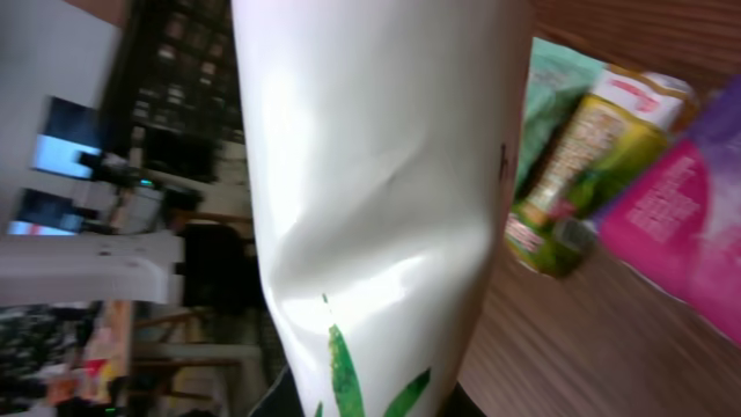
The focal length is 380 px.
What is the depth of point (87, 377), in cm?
140.9
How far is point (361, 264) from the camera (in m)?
0.069
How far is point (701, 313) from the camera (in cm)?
16.5
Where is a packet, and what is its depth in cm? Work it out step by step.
Pixel: (637, 104)
Edge pixels: (533, 267), (657, 74)
Span in the image = sqrt((657 - 533)**2 + (267 - 74)**2) = 229 px
True span ~ 13.2 cm
Depth = focal length * true span / span in the image = 380 * 13.2 / 229 = 21.9 cm
